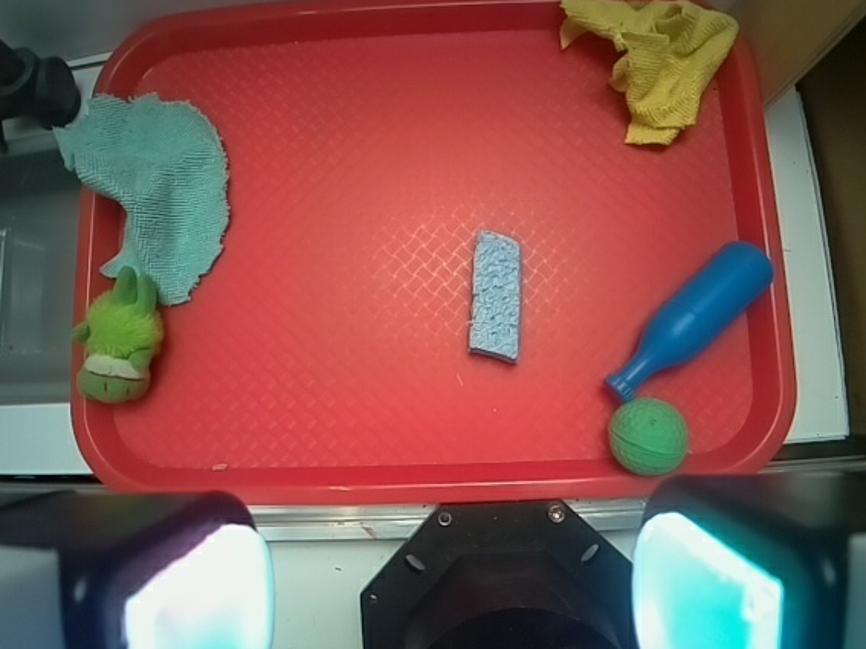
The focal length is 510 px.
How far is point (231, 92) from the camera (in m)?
0.31
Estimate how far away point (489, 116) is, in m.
0.31
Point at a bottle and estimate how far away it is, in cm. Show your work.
Location: (718, 295)
Endpoints: (615, 392), (762, 252)
Apparent size = √((762 − 615)² + (392 − 252)²) = 203 px
True size ≈ 10.7 cm
Distance = focal length × true size / apparent size = 510 × 10.7 / 203 = 26.9 cm
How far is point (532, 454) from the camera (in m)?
0.28
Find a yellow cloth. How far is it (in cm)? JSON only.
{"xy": [669, 78], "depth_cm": 29.1}
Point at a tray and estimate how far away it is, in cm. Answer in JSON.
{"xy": [394, 127], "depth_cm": 30.9}
